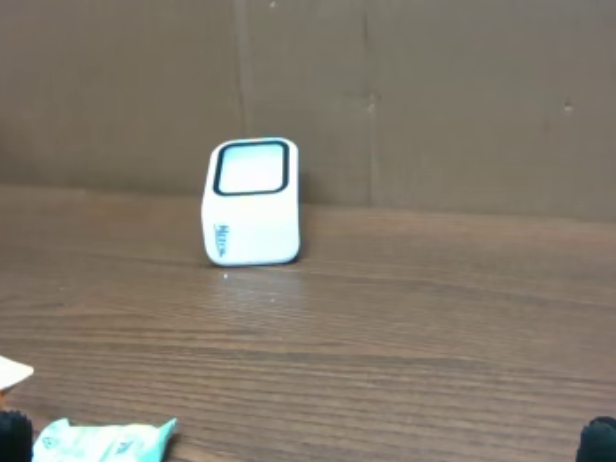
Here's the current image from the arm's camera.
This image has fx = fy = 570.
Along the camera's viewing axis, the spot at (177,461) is 32.9 centimeters out.
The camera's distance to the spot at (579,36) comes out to 51.4 centimeters.
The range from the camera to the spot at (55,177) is 81.7 centimeters.
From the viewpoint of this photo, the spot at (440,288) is 48.1 centimeters away.
